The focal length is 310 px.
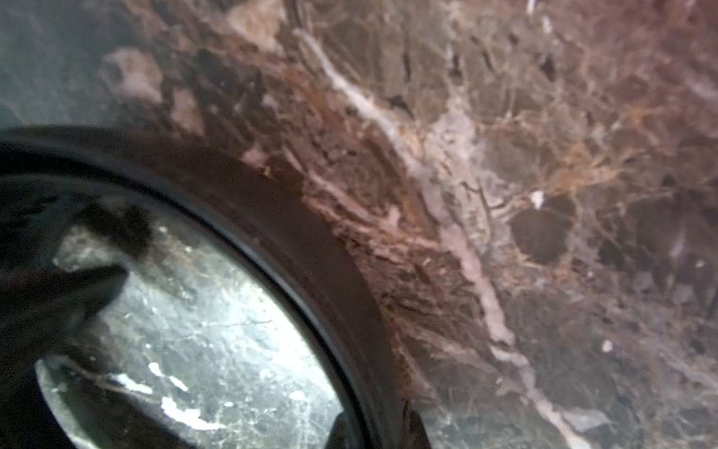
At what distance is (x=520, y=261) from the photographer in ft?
0.279

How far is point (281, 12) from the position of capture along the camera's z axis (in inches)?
3.14

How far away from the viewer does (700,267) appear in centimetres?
7.8

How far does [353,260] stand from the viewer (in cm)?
9.1

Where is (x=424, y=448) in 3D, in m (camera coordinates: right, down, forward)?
(0.016, 0.051, 0.073)

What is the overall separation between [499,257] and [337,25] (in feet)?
0.227

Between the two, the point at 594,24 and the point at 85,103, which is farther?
the point at 85,103

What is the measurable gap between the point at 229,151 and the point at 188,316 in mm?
53

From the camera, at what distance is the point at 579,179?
0.257 feet

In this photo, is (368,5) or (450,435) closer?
(368,5)

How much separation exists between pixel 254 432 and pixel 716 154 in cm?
15.5

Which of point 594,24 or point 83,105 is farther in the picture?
point 83,105

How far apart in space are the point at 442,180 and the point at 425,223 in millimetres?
12

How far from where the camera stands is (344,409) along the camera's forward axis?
0.223 ft

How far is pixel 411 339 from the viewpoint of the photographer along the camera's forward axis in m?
0.094

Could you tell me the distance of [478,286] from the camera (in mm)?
88

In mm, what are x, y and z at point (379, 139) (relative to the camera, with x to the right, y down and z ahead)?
(6, -20, 83)
